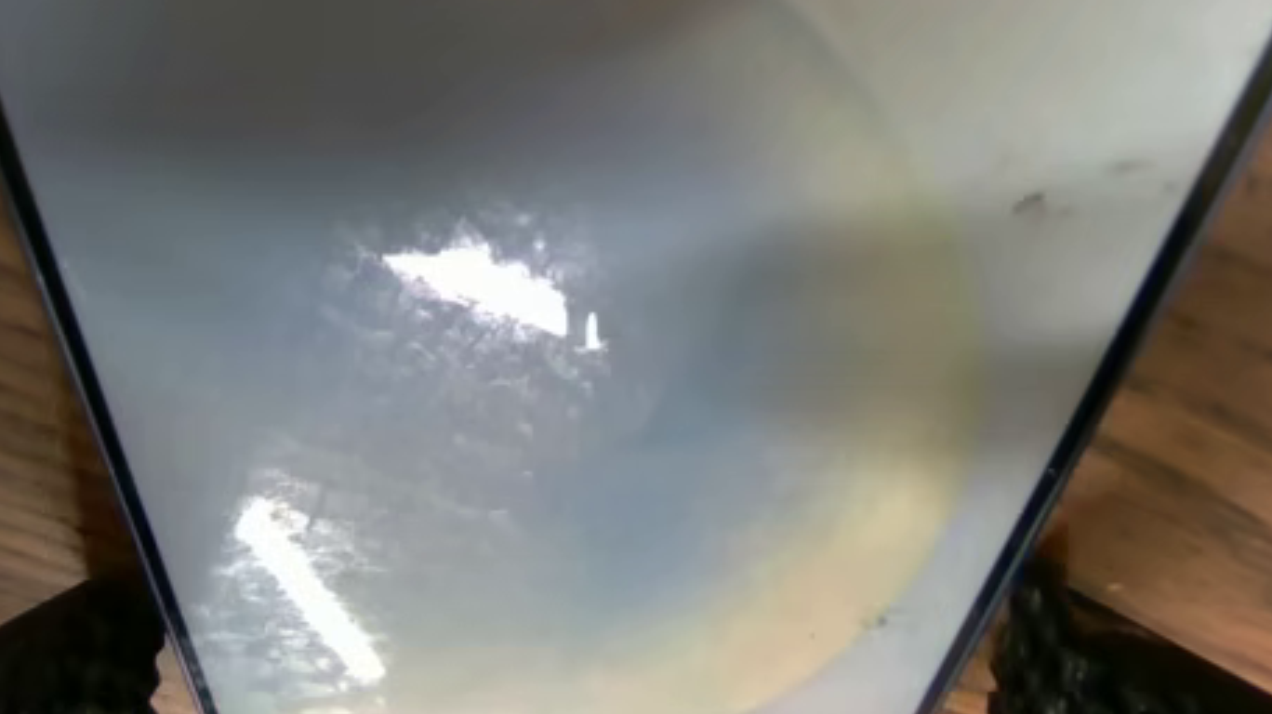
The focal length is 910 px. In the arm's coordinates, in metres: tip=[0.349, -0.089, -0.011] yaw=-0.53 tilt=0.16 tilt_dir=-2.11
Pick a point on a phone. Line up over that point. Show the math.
Phone: pixel (617, 149)
Where the gripper would land: (571, 620)
Error right in the picture ≈ 0.004 m
Error up in the picture ≈ 0.054 m
Picture right, in the arm's axes = (cos(yaw), sin(yaw)) = (cos(-0.53), sin(-0.53)) = (0.863, -0.506)
Picture up, in the arm's axes = (-sin(yaw), cos(yaw)) = (0.506, 0.863)
Move = error right × picture right + error up × picture up = 0.004 × (0.863, -0.506) + 0.054 × (0.506, 0.863) = (0.031, 0.045) m
Target = tip + move = (0.349, -0.089) + (0.031, 0.045) = (0.380, -0.044) m
Length of the move = √(0.031² + 0.045²) = 0.055 m
Lined up before the move (within 0.02 m)? 0.055 ≥ 0.02, so no
